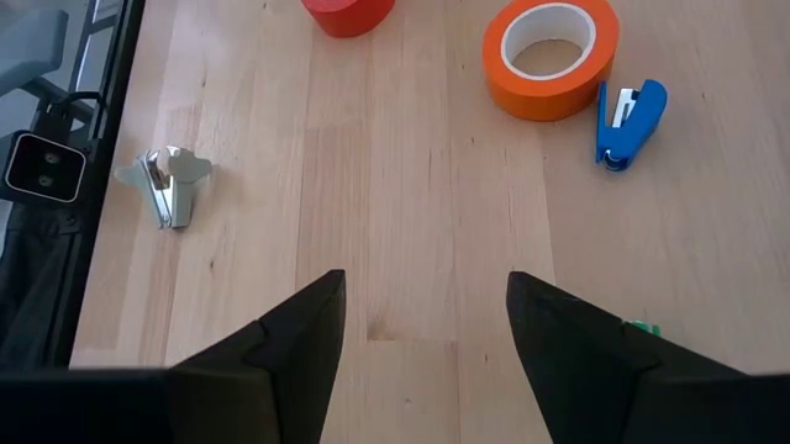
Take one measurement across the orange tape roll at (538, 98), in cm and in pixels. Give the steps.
True size ≈ 5.7 cm
Edges: (484, 60), (612, 60)
Size in the image = 612 - 484 = 128 px
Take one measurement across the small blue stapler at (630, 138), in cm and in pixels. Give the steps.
True size ≈ 3.4 cm
Edges: (629, 165), (633, 90)
Size in the image = √((633 - 629)² + (165 - 90)²) = 75 px
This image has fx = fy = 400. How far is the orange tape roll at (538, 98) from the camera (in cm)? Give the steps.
Depth = focal length · true size / size in the image = 400 · 5.7 / 128 = 17.8 cm
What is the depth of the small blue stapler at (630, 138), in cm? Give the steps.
Depth = focal length · true size / size in the image = 400 · 3.4 / 75 = 18.1 cm
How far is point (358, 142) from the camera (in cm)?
24.0
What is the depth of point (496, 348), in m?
0.184
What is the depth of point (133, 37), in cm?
35.8
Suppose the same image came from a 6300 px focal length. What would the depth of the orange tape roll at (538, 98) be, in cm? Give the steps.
Depth = focal length · true size / size in the image = 6300 · 5.7 / 128 = 280.5 cm
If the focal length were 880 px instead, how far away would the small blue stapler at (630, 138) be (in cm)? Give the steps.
Depth = focal length · true size / size in the image = 880 · 3.4 / 75 = 39.9 cm
